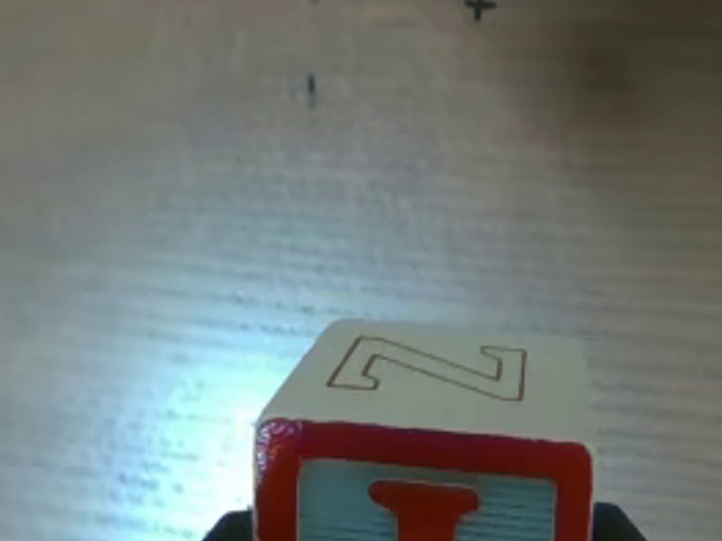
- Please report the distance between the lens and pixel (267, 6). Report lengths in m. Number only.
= 0.183
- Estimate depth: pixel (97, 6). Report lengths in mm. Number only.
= 190
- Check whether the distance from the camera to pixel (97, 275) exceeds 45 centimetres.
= nope
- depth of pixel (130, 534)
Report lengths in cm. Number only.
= 21.0
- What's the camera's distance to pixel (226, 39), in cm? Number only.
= 18.6
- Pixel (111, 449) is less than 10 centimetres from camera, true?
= nope
